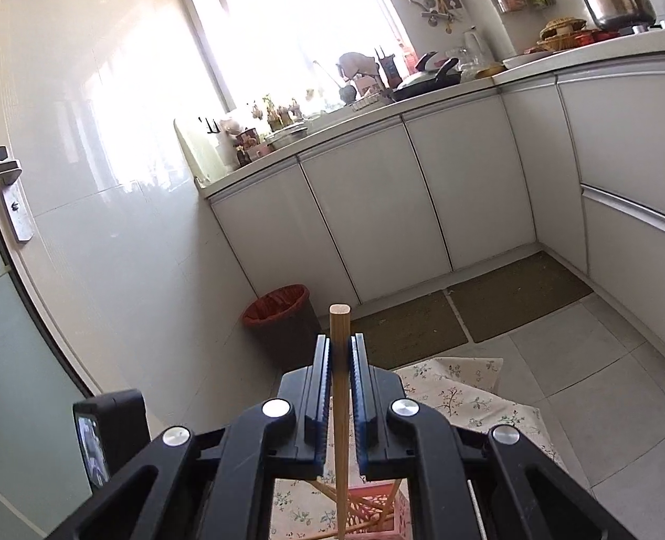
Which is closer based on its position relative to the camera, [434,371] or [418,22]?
[434,371]

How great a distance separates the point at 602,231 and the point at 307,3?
183.2 cm

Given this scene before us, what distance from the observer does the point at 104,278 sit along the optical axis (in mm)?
618

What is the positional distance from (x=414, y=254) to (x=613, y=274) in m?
0.755

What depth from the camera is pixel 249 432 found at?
0.064 metres

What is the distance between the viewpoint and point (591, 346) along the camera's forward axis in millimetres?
693

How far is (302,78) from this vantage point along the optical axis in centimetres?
157.0

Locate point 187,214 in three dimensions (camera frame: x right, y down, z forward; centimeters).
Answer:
(-51.3, -19.3, 104.9)

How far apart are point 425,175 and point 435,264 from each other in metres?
0.361

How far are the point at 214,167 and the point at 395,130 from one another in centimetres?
78.1

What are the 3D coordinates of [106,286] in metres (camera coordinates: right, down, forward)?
(-0.524, 0.040, 0.616)

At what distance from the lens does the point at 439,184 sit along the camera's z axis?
112.1cm

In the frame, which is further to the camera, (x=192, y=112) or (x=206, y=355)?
(x=192, y=112)

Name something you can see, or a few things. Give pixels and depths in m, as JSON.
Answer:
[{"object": "wooden chopstick", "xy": [340, 423], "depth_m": 0.127}, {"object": "pink holder", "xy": [381, 515], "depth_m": 0.301}, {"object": "floral cloth", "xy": [477, 407], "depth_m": 0.469}]

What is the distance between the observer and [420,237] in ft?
3.977

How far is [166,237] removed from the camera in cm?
89.9

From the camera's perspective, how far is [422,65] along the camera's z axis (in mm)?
1147

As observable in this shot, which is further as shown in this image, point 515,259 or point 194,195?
point 515,259
